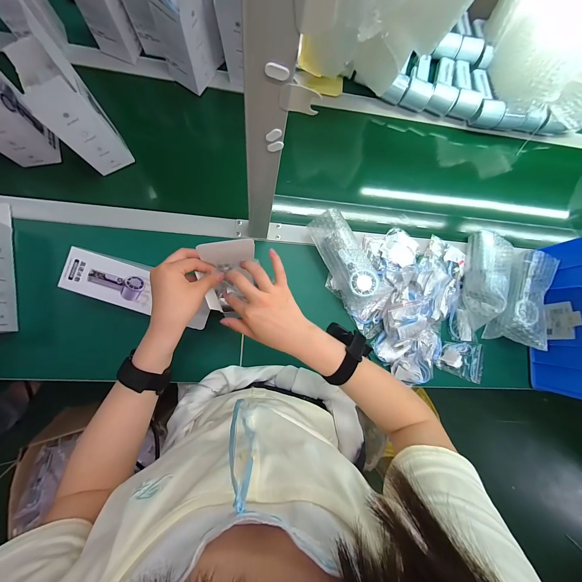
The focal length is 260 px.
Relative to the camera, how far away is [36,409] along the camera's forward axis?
1.078 m

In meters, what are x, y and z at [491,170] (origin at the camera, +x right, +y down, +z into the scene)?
(0.630, -0.379, 0.821)

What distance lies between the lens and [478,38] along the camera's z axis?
0.653m

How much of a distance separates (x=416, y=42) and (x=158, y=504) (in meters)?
0.733

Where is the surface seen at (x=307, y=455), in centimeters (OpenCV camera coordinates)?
(1.6, 15.7, 24.9)

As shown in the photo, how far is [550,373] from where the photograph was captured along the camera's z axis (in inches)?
22.53

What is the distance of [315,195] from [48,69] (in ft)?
2.492

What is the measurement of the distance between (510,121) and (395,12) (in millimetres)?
409

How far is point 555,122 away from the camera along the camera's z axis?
2.109 feet

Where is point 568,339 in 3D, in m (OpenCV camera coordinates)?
(0.577, 0.102, 0.545)

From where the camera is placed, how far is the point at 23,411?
104.7 cm

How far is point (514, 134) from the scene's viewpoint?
2.223 ft

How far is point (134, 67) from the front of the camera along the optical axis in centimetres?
58.0

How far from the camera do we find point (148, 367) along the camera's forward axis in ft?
0.995

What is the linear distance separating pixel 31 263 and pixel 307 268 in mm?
522

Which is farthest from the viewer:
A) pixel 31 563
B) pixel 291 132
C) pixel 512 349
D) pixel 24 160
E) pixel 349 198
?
pixel 349 198

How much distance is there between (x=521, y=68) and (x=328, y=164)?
1.619 feet

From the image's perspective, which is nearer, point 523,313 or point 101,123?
point 101,123

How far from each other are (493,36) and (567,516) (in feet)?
7.050

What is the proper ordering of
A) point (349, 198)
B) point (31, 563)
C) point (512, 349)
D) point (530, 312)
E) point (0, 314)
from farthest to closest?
1. point (349, 198)
2. point (512, 349)
3. point (530, 312)
4. point (0, 314)
5. point (31, 563)

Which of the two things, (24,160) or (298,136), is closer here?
(24,160)

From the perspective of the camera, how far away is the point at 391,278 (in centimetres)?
57.5
